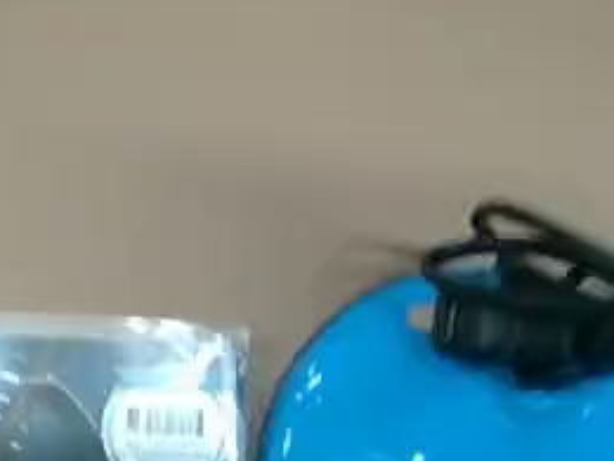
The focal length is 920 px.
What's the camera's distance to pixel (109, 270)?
267 mm
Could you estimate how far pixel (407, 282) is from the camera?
280 mm
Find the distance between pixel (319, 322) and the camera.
278 mm
